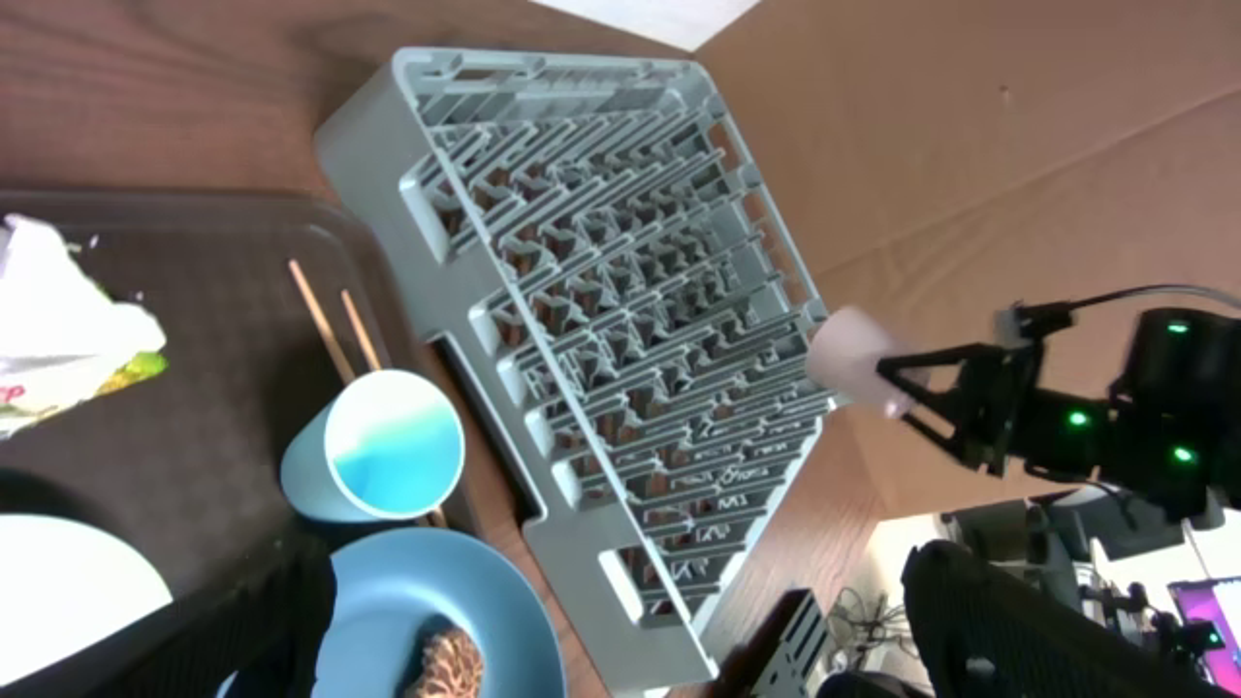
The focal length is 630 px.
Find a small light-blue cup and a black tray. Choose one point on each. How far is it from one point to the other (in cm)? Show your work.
Small light-blue cup: pixel (373, 464), depth ≈ 37.4 cm
Black tray: pixel (152, 464), depth ≈ 30.9 cm
Difference in the image plane ≈ 8.5 cm
Depth difference = 37.4 − 30.9 = 6.5 cm
Total distance = √(difference in the image plane² + depth difference²) = √(8.5² + 6.5²) = 10.7 cm
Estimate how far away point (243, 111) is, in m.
0.41
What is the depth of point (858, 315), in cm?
54.6
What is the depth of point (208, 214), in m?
0.37
